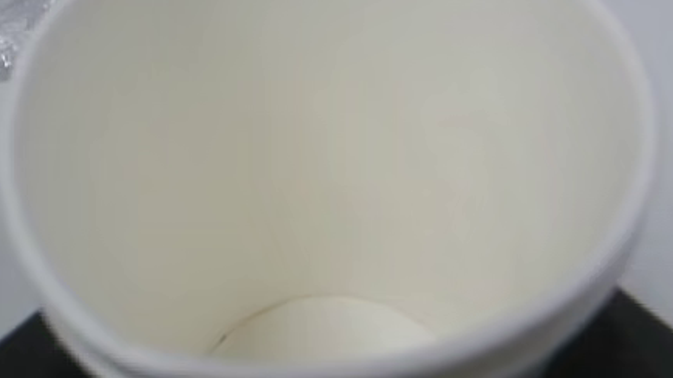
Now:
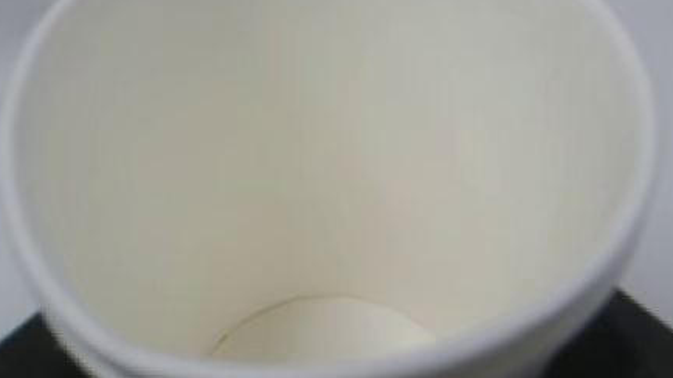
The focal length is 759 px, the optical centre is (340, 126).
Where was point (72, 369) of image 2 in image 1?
on the gripper
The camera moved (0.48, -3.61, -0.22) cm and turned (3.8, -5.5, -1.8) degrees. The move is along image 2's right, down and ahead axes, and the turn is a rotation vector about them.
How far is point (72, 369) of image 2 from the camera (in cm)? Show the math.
In image 1: it moves with the camera, so can't triangulate
Depth by eye ≈ 8.6 cm
